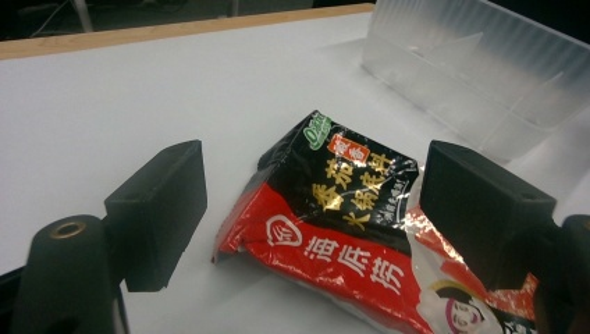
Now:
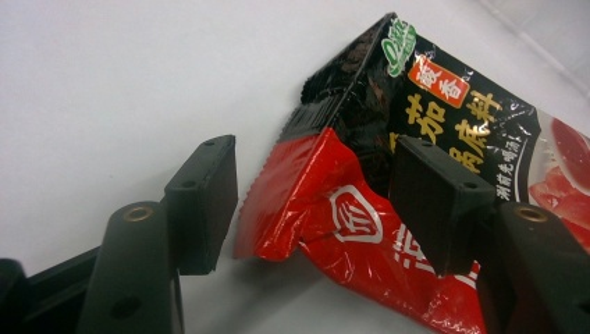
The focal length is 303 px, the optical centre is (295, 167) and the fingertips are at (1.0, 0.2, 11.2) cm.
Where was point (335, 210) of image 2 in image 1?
[269, 229]
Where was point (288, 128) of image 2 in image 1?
[247, 186]
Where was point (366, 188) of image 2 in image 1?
[294, 217]
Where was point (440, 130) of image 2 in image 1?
[349, 180]
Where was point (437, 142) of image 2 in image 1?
[347, 188]
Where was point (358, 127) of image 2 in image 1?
[287, 181]
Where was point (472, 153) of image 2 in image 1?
[371, 193]
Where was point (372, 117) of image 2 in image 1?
[298, 175]
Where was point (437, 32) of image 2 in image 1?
[361, 115]
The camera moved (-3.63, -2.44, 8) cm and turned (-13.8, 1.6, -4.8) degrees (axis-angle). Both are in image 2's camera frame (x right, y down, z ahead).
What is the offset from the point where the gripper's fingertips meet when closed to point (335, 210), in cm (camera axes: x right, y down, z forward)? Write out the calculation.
Match in image 1: (269, 229)
Lens distortion: small
Corrected for the turn = (269, 229) rotated by (13.8, -1.6, 4.8) degrees = (259, 153)
Parallax in x = 259 − 335 = -76 px
Pixels from centre = 259 − 295 = -36 px
Depth = (focal length × move right − pixels from centre × move ahead) ÷ parallax = (303 × (-3.63) − (-36) × 8) ÷ (-76) = (-1099.89 − (-288)) ÷ (-76) = -811.89 ÷ (-76) = 10.7 cm
Right of the camera = (x − centre x) × depth ÷ focal length = (335 − 295) × 10.7 ÷ 303 = 1.4 cm
Down from the camera = (y − centre y) × depth ÷ focal length = (210 − 167) × 10.7 ÷ 303 = 1.5 cm
From the fingertips = (right, down, depth) − fingertips = (1.4, 1.5, 10.7) − (1.0, 0.2, 11.2) = (0.4, 1.3, -0.5) cm
Between the fingers? maybe
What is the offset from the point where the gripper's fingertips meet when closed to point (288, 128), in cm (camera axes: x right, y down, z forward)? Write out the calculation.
Match in image 1: (247, 186)
Lens distortion: small
Corrected for the turn = (247, 186) rotated by (13.8, -1.6, 4.8) degrees = (239, 108)
Parallax in x = 239 − 288 = -49 px
Pixels from centre = 239 − 295 = -56 px
Depth = (focal length × move right − pixels from centre × move ahead) ÷ parallax = (303 × (-3.63) − (-56) × 8) ÷ (-49) = (-1099.89 − (-448)) ÷ (-49) = -651.89 ÷ (-49) = 13.3 cm
Right of the camera = (x − centre x) × depth ÷ focal length = (288 − 295) × 13.3 ÷ 303 = -0.3 cm
Down from the camera = (y − centre y) × depth ÷ focal length = (128 − 167) × 13.3 ÷ 303 = -1.7 cm
From the fingertips = (right, down, depth) − fingertips = (-0.3, -1.7, 13.3) − (1.0, 0.2, 11.2) = (-1.3, -1.9, 2.1) cm
Between the fingers? no
